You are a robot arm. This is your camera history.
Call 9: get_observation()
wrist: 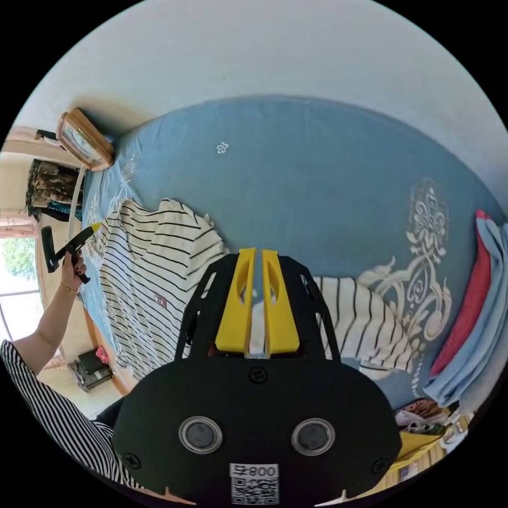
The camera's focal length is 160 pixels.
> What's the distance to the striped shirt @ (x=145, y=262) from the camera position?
Looks like 31.0 centimetres.
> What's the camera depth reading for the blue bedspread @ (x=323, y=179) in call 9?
That's 19.5 centimetres.
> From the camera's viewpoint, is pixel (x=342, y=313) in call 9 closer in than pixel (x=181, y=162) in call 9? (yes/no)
yes
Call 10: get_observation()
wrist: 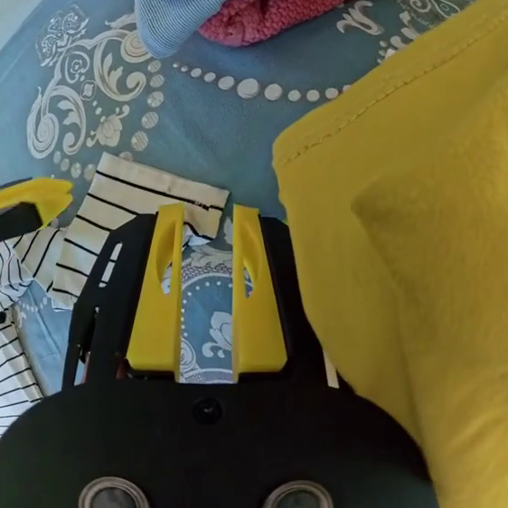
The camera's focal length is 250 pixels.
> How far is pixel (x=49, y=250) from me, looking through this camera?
Depth: 20.2 centimetres.
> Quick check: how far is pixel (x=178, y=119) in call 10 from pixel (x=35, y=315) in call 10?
Somewhere around 29.2 centimetres.
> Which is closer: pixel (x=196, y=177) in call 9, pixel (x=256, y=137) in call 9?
Pixel (x=256, y=137) in call 9, by the look of it.
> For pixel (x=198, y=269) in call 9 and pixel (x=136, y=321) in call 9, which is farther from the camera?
Pixel (x=136, y=321) in call 9.
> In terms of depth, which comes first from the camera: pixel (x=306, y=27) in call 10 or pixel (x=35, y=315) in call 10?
Closer: pixel (x=306, y=27) in call 10
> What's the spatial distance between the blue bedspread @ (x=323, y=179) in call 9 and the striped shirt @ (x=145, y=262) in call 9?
I get 39.1 centimetres.
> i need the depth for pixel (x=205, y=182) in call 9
Roughly 25.6 centimetres from the viewpoint.
